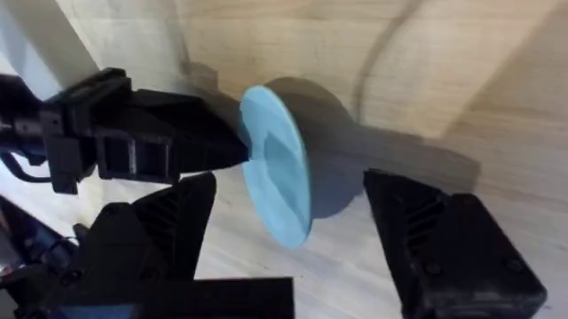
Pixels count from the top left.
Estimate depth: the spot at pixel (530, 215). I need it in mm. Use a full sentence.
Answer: The distance from the camera to the spot at pixel (530, 215) is 176mm.
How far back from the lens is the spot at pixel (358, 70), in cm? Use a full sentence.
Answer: The spot at pixel (358, 70) appears at a camera distance of 20.0cm.
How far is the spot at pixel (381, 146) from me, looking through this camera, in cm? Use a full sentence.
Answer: The range from the camera to the spot at pixel (381, 146) is 20.9cm.
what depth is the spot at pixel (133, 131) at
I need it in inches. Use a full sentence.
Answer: Relative to the camera, the spot at pixel (133, 131) sits at a depth of 8.2in.
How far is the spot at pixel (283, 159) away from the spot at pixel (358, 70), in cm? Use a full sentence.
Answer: The 3D distance between the spot at pixel (283, 159) and the spot at pixel (358, 70) comes to 7.4cm.
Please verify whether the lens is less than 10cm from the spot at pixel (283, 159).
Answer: Nope
